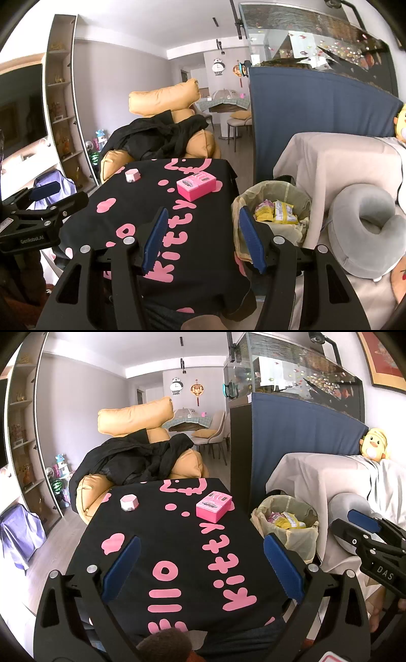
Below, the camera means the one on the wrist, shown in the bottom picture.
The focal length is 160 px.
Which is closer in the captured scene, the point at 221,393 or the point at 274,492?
the point at 274,492

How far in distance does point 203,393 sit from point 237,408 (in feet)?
12.73

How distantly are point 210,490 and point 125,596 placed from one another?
506 millimetres

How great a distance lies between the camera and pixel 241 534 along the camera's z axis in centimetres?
41.9

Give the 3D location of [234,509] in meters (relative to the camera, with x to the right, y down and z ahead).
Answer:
(0.114, 0.053, 0.530)

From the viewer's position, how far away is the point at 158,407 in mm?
1083

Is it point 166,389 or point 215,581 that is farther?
point 166,389

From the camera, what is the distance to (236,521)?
473mm

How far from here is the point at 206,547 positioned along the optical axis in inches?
14.88

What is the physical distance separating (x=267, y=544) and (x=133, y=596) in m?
0.29

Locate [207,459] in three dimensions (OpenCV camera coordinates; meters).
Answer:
(0.130, -0.679, 2.960)

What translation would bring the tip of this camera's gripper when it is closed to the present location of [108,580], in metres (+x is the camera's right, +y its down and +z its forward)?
(-0.047, 0.009, -0.071)

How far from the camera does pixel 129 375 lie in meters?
3.20

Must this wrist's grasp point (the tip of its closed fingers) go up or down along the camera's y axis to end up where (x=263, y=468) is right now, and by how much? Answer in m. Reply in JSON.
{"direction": "up", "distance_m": 0.155}

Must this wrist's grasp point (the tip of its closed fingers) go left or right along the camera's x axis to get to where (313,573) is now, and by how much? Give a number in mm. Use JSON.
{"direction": "right", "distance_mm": 59}

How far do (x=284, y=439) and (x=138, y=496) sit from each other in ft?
2.27

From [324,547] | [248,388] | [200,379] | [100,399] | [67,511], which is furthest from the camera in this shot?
[200,379]

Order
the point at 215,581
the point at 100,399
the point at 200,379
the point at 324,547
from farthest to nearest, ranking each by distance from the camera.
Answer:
1. the point at 200,379
2. the point at 100,399
3. the point at 324,547
4. the point at 215,581

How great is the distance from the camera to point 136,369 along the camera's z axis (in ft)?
10.26

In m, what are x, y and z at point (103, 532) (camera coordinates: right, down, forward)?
(-0.304, 0.117, 0.405)

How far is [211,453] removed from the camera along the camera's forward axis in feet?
10.37

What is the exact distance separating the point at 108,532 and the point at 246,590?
410mm

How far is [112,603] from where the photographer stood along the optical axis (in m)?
0.22

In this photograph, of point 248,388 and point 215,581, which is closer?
point 215,581

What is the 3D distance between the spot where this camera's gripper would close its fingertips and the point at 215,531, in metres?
0.31

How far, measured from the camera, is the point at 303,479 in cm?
50.6

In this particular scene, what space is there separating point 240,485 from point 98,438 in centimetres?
303.0
